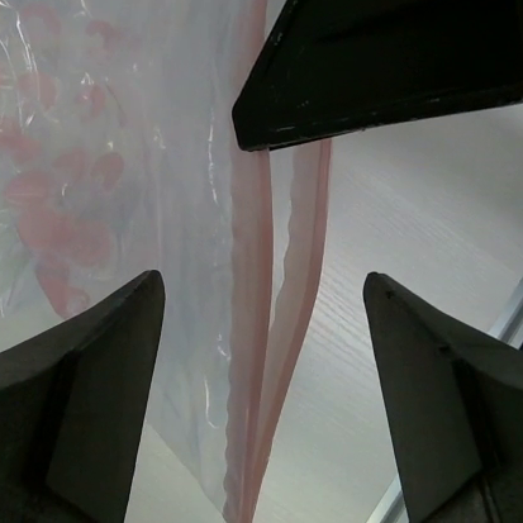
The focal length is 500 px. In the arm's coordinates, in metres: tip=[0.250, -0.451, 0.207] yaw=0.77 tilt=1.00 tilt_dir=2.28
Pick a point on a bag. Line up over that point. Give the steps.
Bag: at (110, 29)
Spot straight below the gripper: (244, 287)
Gap right in the image ≈ -0.097 m
Gap up in the image ≈ 0.179 m
Image right, in the arm's axes = (cos(yaw), sin(yaw)) = (cos(0.77), sin(0.77)) = (0.718, 0.696)
Image up, in the arm's axes = (-sin(yaw), cos(yaw)) = (-0.696, 0.718)
Move = gap right × image right + gap up × image up = -0.097 × (0.718, 0.696) + 0.179 × (-0.696, 0.718) = (-0.194, 0.061) m
Target = tip + move = (0.250, -0.451) + (-0.194, 0.061) = (0.056, -0.390) m
Length of the move = √((-0.194)² + 0.061²) = 0.203 m
Lined up to begin with (within 0.02 m)? 0.203 ≥ 0.02, so no
